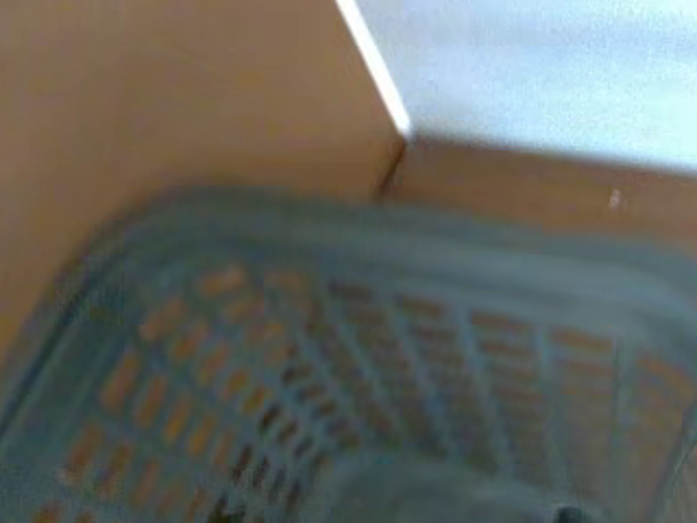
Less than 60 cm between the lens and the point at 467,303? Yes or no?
yes
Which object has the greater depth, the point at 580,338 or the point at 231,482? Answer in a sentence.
The point at 231,482 is the farther one.
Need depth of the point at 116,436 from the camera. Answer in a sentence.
Its depth is about 34.8 cm.
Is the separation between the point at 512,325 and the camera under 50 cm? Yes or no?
yes
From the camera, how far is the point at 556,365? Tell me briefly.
Roughly 29.5 cm.
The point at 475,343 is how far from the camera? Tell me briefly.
Close to 31.2 cm.
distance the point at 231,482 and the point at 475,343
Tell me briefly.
Estimated: 19.9 cm.
